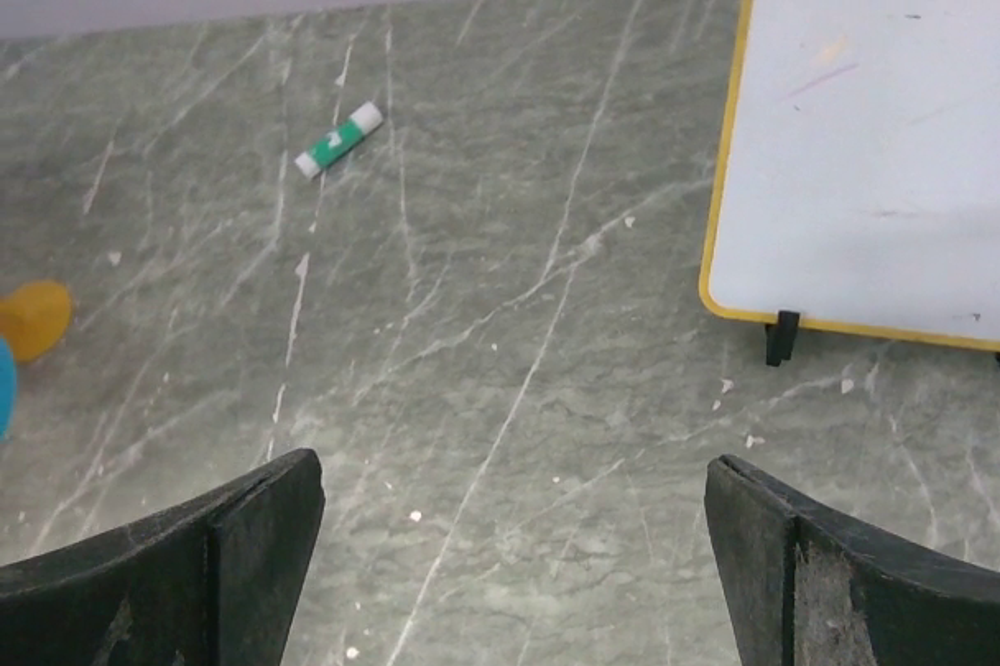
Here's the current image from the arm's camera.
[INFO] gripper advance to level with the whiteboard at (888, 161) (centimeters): 26.5
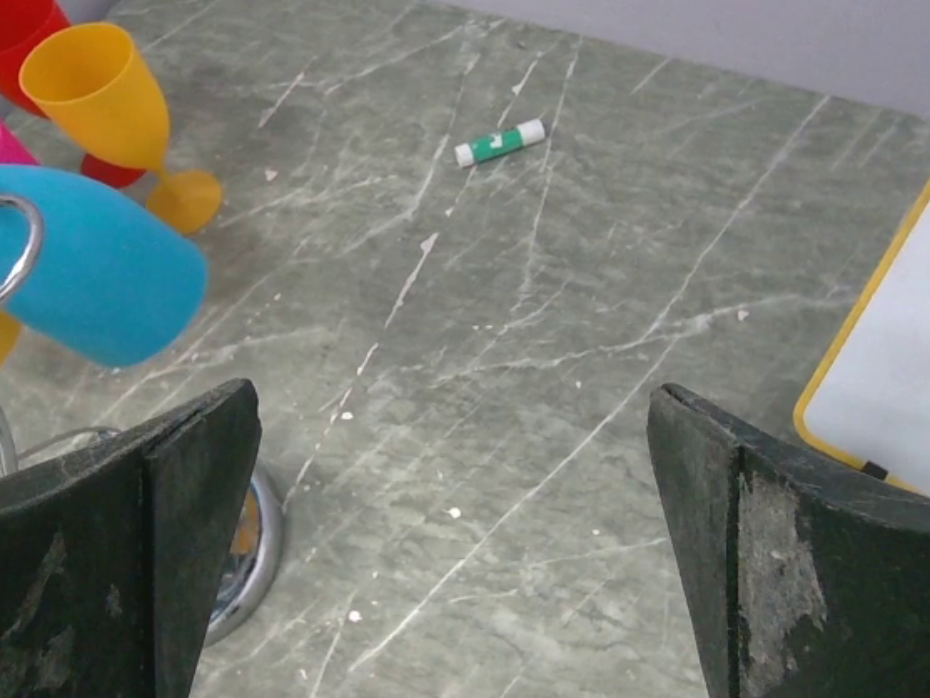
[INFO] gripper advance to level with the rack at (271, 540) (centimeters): 8.4
